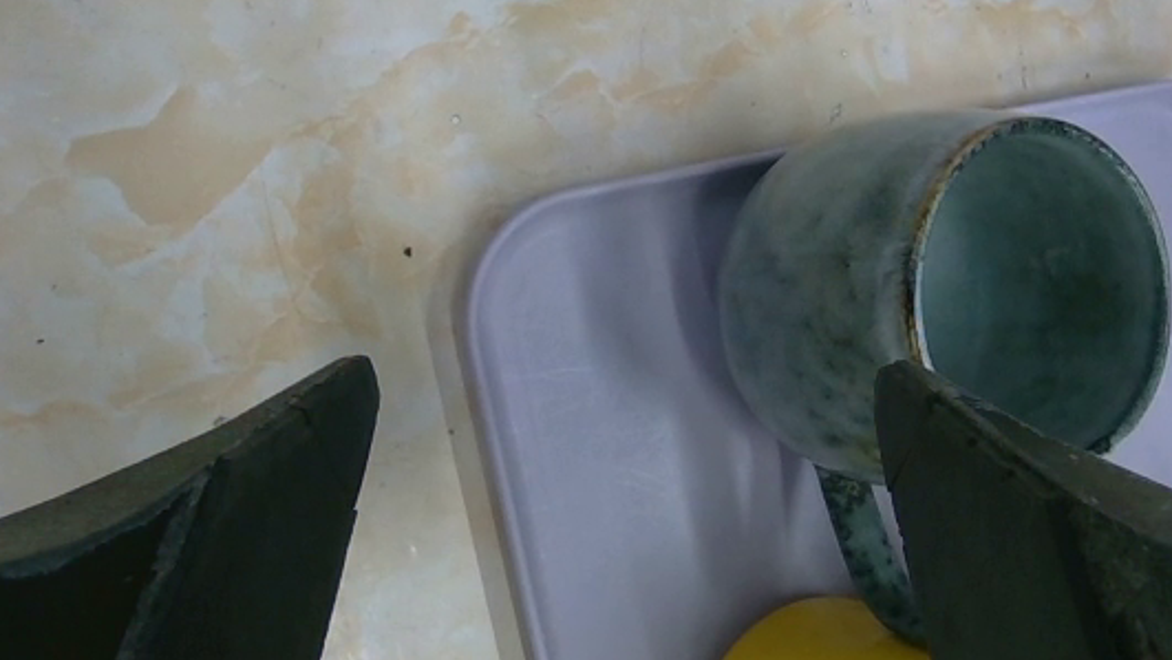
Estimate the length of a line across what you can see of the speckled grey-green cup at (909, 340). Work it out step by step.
Physical size ≈ 9.9 cm
Edge pixels: (800, 451), (1104, 144)
Size in pixels = √((1104 - 800)² + (451 - 144)²) = 432 px
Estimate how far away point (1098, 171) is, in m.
0.20
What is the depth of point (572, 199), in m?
0.23
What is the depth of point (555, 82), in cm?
23.8
